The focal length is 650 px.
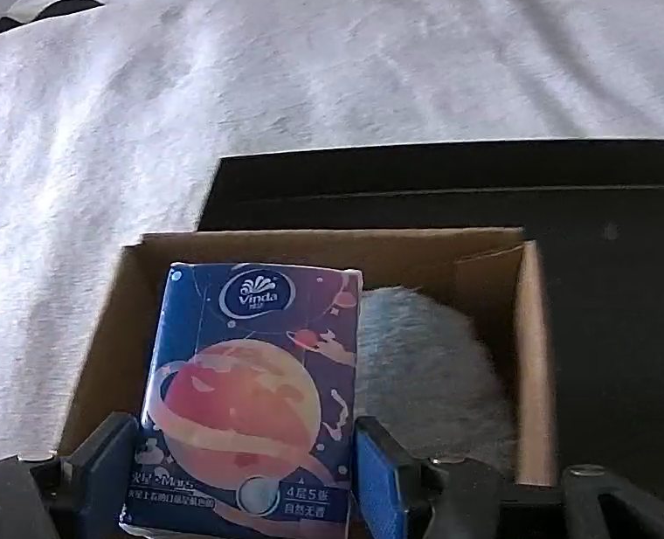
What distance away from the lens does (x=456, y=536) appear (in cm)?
7.4

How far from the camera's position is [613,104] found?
15.16 inches

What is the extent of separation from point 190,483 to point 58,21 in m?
0.604

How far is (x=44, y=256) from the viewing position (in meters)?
0.378

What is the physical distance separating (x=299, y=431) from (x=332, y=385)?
0.039 ft

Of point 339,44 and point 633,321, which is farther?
point 339,44

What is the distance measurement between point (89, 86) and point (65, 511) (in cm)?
48.9

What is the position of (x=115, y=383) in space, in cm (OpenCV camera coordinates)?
(-7.4, 4.0, 21.3)

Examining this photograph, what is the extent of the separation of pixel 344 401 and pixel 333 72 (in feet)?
1.195

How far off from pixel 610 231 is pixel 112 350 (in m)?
0.246

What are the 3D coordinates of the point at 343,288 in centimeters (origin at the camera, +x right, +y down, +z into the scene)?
(0.3, 0.4, 14.0)

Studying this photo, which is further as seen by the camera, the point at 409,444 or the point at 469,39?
the point at 469,39

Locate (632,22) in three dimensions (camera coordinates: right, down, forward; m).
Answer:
(0.233, -0.184, 0.431)

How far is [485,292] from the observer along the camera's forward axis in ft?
0.732

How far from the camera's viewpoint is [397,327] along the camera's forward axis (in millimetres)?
207

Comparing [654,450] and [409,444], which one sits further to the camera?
[654,450]

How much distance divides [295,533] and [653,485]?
0.629 feet

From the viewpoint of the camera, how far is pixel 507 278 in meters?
0.218

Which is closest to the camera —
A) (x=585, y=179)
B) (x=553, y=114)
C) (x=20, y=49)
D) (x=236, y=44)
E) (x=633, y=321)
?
(x=633, y=321)

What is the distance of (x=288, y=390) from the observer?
12.6cm

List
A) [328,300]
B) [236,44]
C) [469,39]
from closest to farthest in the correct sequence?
[328,300], [469,39], [236,44]

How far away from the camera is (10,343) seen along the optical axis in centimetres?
33.5

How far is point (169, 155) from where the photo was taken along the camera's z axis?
423 millimetres
